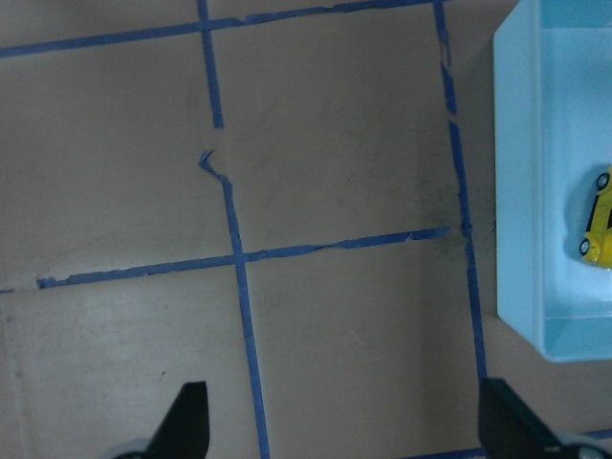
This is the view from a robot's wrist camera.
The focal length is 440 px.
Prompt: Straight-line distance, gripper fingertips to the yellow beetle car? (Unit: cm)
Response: Approx. 39.0 centimetres

